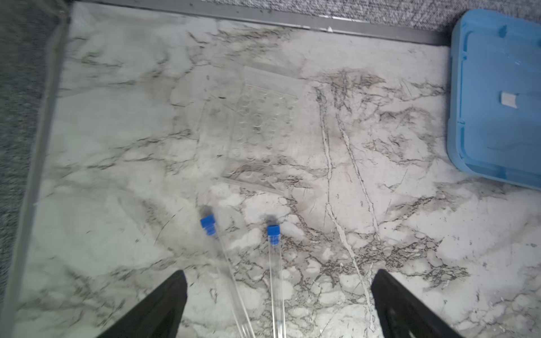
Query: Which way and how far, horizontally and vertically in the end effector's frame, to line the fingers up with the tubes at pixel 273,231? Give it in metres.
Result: Left 0.004 m, down 0.072 m.
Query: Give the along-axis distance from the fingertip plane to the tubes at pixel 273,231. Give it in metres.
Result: 0.113 m.
